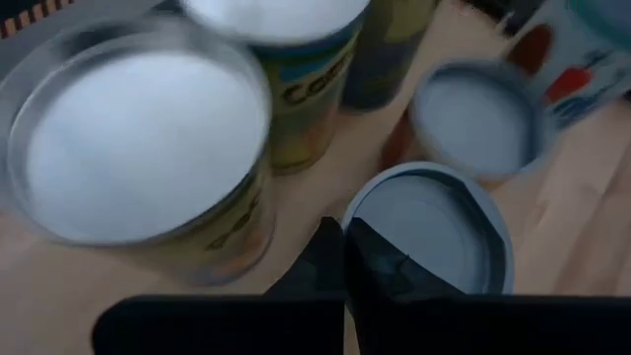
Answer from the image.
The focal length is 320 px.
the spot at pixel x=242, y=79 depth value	90 millimeters
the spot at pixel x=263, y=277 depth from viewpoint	159 millimeters
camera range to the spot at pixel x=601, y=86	153 millimeters
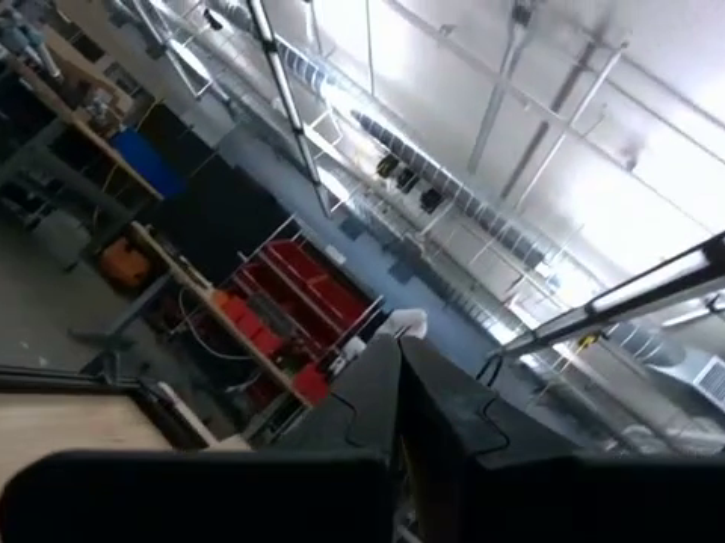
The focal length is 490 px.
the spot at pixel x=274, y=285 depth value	3163 millimeters
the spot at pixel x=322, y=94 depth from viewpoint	3727 millimeters
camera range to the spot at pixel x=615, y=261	3048 millimeters
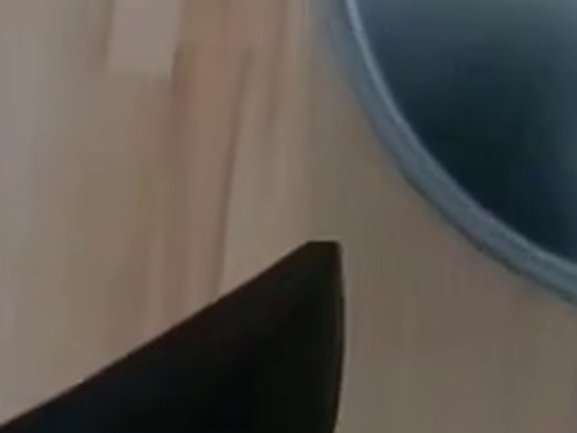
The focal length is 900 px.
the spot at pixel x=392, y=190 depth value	166 millimeters
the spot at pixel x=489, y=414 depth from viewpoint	166 millimeters
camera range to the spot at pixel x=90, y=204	328 millimeters
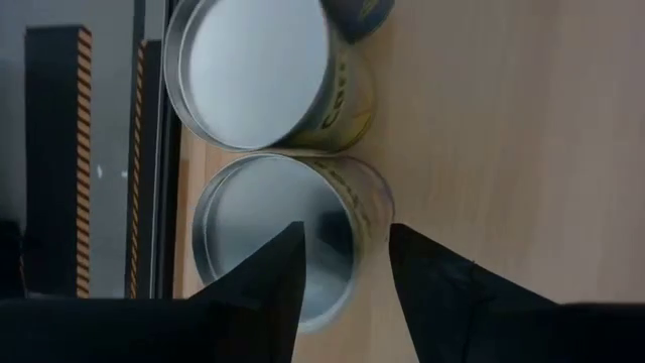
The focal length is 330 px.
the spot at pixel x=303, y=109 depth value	108 millimeters
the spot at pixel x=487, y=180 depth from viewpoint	178 millimeters
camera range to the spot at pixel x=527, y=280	176 millimeters
